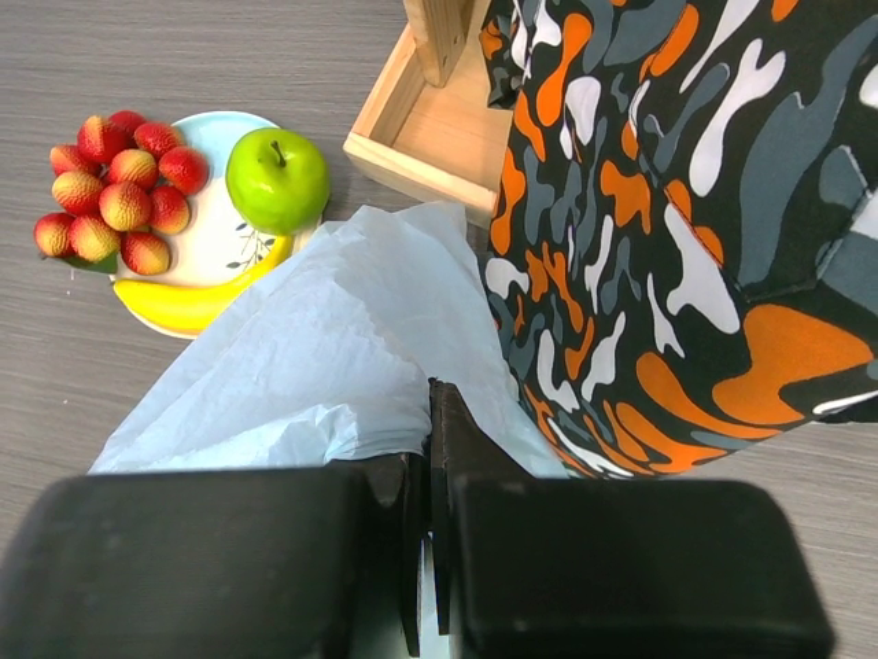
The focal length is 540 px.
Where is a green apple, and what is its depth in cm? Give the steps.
Pixel: (279, 179)
Edge pixels: (277, 128), (277, 235)
Span in the image = 235 - 128 = 107 px
Actual span ~ 8.0 cm
Distance from the camera = focal length * actual span / span in the image = 540 * 8.0 / 107 = 40.4 cm
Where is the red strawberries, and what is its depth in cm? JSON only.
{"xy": [118, 191], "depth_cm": 41.4}
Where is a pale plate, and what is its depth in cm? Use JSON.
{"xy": [227, 247], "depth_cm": 46.9}
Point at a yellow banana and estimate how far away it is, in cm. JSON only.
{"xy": [191, 299], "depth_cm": 43.5}
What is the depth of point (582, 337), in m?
0.25
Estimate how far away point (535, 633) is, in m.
0.03
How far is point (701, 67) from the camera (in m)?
0.16
